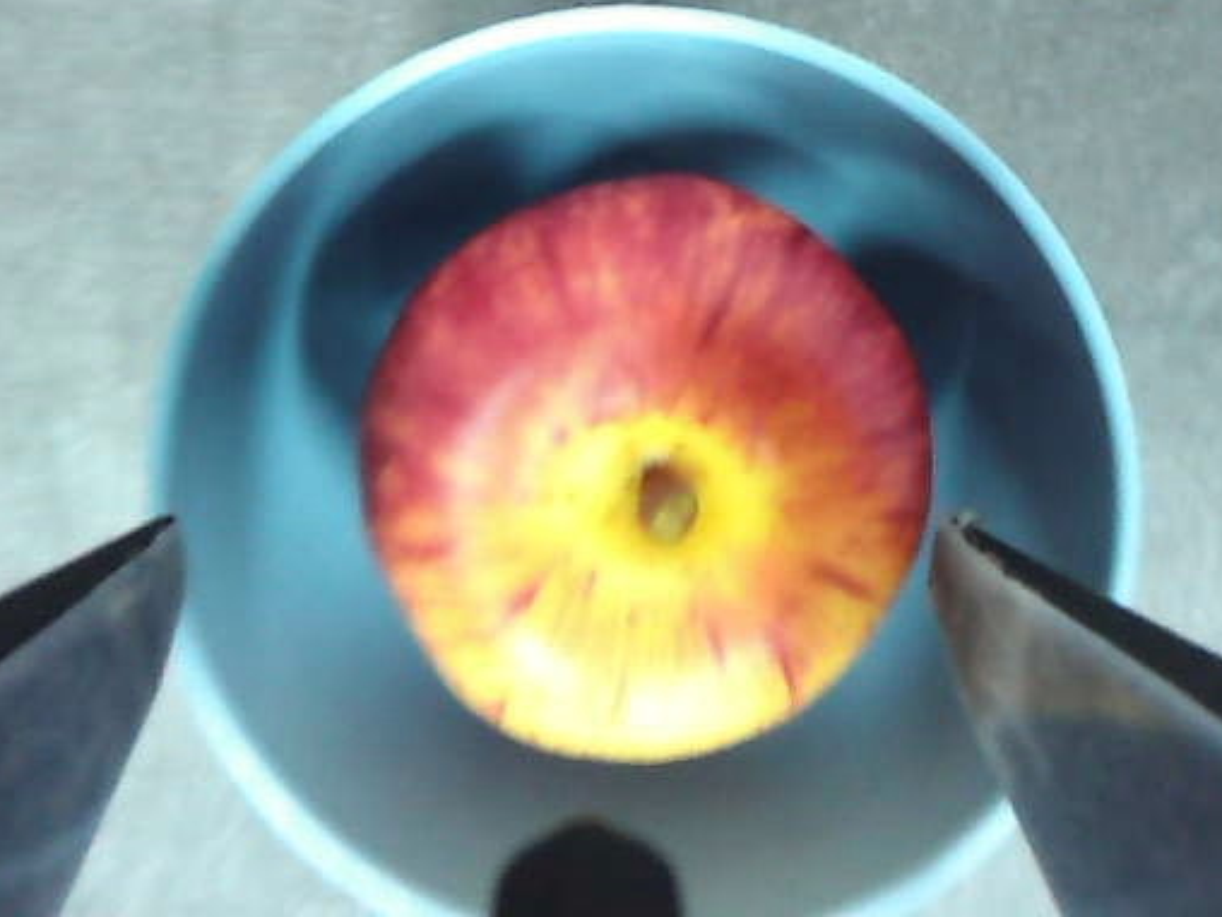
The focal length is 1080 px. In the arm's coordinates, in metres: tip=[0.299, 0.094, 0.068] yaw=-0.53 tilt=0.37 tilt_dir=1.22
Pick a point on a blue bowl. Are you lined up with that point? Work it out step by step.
Blue bowl: at (785, 807)
Spot straight below the gripper: (572, 545)
Gap right in the picture ~ 0.022 m
Gap up in the picture ~ -0.016 m
Picture right, in the arm's axes = (cos(yaw), sin(yaw)) = (cos(-0.53), sin(-0.53)) = (0.863, -0.506)
Picture up, in the arm's axes = (-sin(yaw), cos(yaw)) = (0.506, 0.863)
Move = gap right * picture right + gap up * picture up = 0.022 * (0.863, -0.506) + (-0.016) * (0.506, 0.863) = (0.011, -0.025) m
Goal = tip + move = (0.299, 0.094) + (0.011, -0.025) = (0.310, 0.069) m
Length of the move = sqrt(0.011**2 + (-0.025)**2) = 0.027 m
Lined up (within 0.02 m)? 0.027 >= 0.02, so no
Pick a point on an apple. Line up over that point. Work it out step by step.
Apple: at (645, 446)
Spot straight below the gripper: (572, 545)
Gap right in the picture ~ 0.009 m
Gap up in the picture ~ 0.014 m
Picture right, in the arm's axes = (cos(yaw), sin(yaw)) = (cos(-0.53), sin(-0.53)) = (0.863, -0.506)
Picture up, in the arm's axes = (-sin(yaw), cos(yaw)) = (0.506, 0.863)
Move = gap right * picture right + gap up * picture up = 0.009 * (0.863, -0.506) + 0.014 * (0.506, 0.863) = (0.015, 0.008) m
Goal = tip + move = (0.299, 0.094) + (0.015, 0.008) = (0.314, 0.102) m
Length of the move = sqrt(0.015**2 + 0.008**2) = 0.017 m
Lined up before the move (within 0.02 m)? 0.017 < 0.02, so yes
